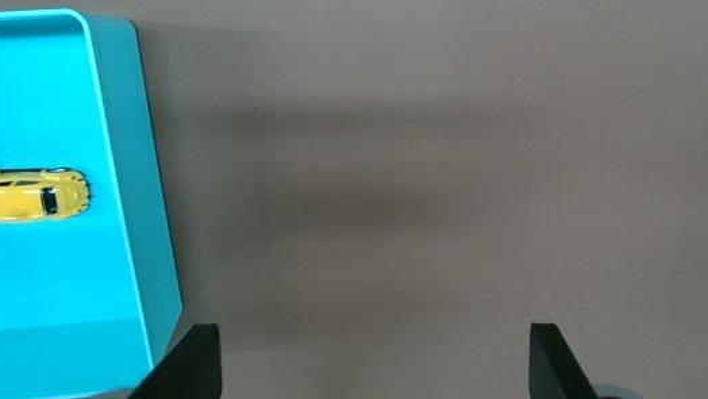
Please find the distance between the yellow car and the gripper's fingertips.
44.3 cm.
